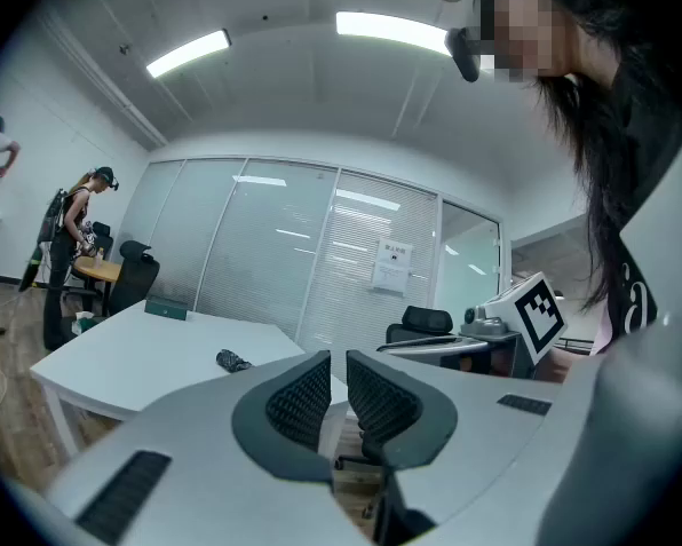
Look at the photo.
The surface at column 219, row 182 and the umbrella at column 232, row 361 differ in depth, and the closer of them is the umbrella at column 232, row 361.
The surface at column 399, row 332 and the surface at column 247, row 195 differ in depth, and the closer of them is the surface at column 399, row 332.
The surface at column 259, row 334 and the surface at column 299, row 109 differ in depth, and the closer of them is the surface at column 259, row 334.
